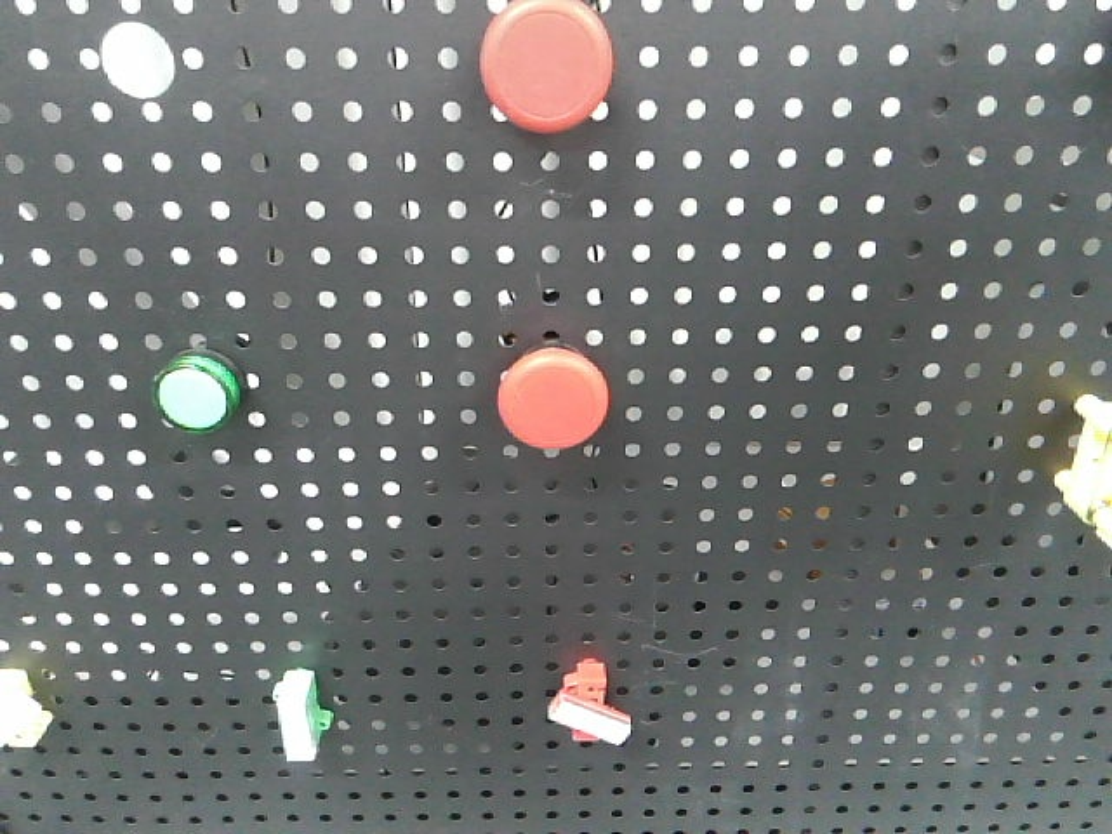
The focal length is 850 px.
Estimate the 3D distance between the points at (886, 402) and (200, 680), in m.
0.32
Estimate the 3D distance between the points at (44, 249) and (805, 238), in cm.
26.2
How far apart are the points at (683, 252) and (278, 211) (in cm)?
13.9
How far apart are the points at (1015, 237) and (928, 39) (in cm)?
7.7
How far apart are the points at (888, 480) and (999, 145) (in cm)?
13.2
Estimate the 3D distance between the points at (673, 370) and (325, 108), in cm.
14.9
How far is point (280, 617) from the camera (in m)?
0.36
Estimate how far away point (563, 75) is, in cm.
25.1
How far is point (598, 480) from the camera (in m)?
0.34
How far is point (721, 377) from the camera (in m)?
0.32
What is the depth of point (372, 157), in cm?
28.1
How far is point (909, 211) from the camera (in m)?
0.30
